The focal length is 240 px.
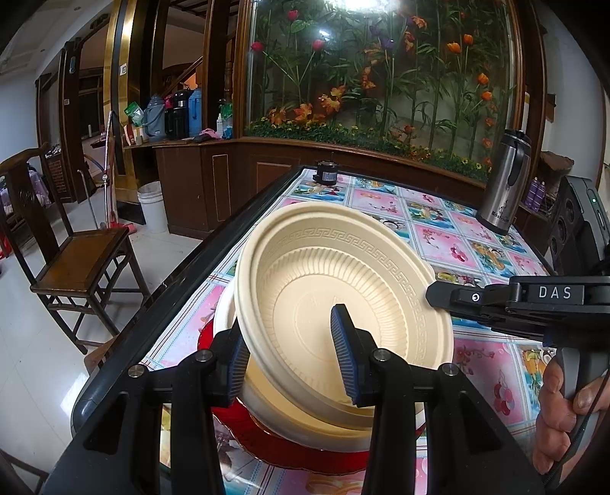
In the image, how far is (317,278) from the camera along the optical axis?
6.60 inches

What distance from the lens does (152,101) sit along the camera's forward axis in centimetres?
124.8

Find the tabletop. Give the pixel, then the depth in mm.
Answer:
(450, 236), 441 mm

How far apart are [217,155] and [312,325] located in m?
1.48

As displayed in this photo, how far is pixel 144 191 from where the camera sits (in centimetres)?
167.0

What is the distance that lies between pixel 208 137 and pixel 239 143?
0.22 m

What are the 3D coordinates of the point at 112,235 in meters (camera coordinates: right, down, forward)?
(-0.810, -0.064, 0.821)

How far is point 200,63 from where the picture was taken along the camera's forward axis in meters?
1.27

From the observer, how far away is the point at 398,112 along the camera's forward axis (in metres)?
1.13

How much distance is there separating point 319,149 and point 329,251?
4.142 ft

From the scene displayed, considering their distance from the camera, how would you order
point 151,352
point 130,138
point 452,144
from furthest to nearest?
1. point 130,138
2. point 452,144
3. point 151,352

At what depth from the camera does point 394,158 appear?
3.921ft

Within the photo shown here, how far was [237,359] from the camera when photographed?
8.3 cm

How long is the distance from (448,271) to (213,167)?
1.46 metres

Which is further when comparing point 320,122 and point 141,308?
point 320,122

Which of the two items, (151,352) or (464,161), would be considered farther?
(464,161)

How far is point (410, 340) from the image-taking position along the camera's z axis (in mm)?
145

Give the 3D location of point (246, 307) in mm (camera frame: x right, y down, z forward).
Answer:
(-19, 24, 94)
